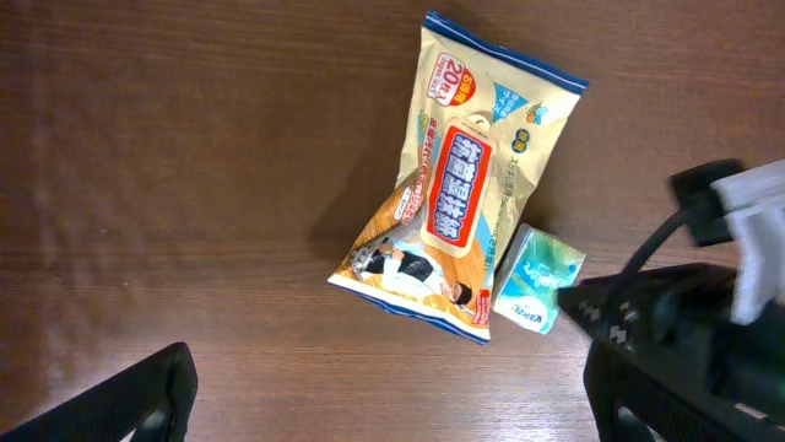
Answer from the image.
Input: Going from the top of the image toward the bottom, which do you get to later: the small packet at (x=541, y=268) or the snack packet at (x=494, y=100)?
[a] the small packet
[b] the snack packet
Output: [a] the small packet
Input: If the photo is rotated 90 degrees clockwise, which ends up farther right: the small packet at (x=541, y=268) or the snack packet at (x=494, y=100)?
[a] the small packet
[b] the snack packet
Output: [b] the snack packet
